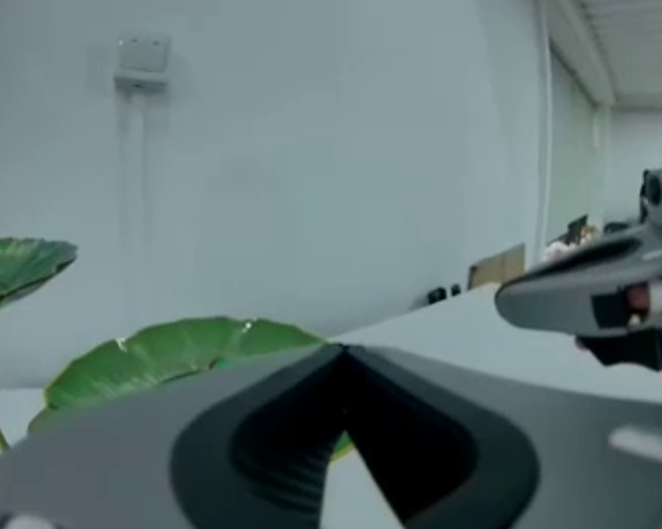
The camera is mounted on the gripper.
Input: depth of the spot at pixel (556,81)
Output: 208 cm.
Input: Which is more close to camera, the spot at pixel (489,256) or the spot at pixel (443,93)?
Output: The spot at pixel (443,93).
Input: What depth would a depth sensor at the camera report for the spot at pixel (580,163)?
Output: 293 cm.
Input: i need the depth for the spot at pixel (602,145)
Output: 362 cm.
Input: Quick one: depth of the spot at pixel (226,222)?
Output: 54 cm.
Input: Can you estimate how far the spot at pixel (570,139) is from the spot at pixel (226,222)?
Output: 359 cm.
